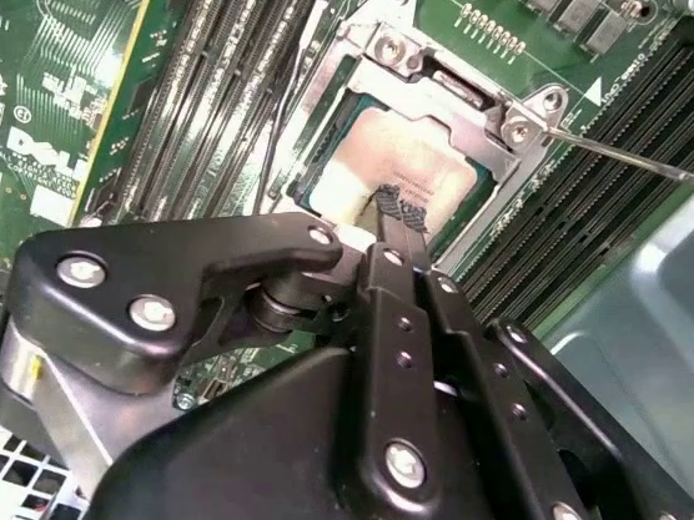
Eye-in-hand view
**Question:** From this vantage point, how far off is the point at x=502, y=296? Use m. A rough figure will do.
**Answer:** 0.19 m

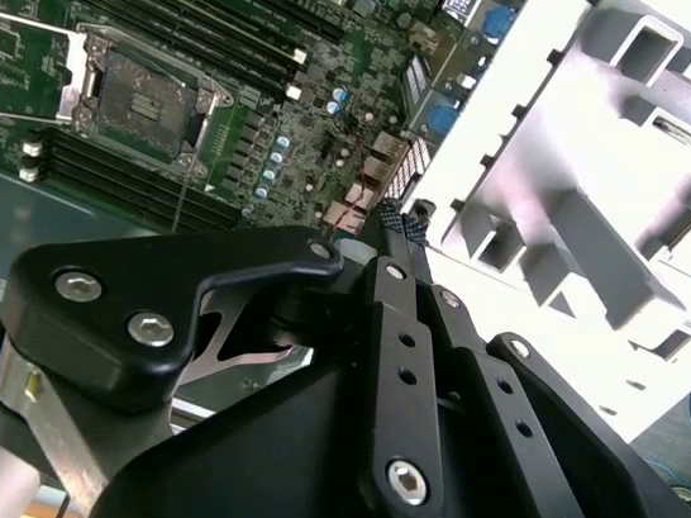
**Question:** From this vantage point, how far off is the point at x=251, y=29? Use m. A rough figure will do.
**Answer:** 0.31 m

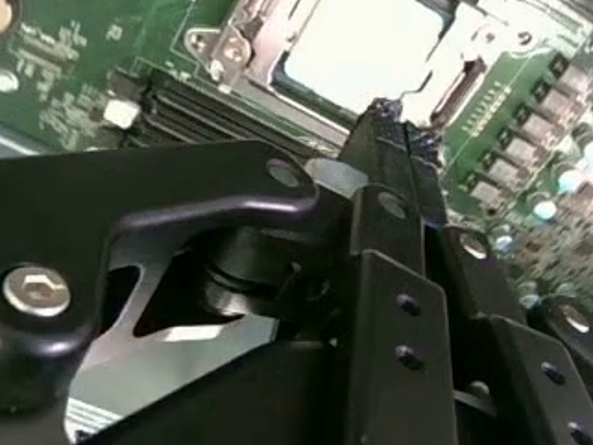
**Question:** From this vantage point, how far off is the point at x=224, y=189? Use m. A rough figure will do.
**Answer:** 0.10 m

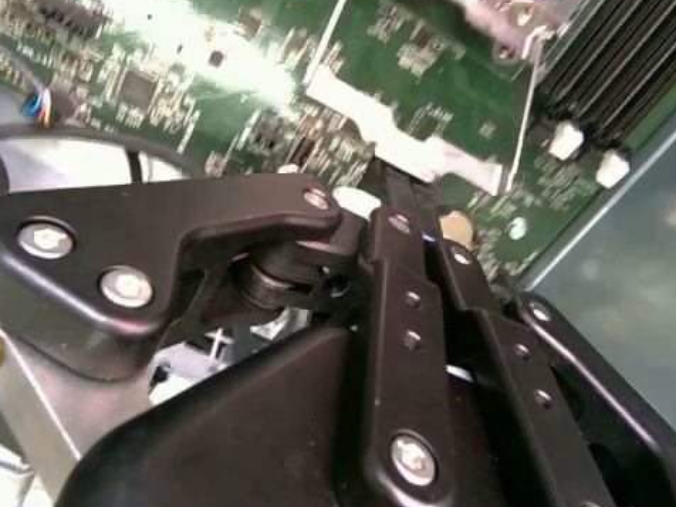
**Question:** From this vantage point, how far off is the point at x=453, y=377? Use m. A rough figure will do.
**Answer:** 0.09 m

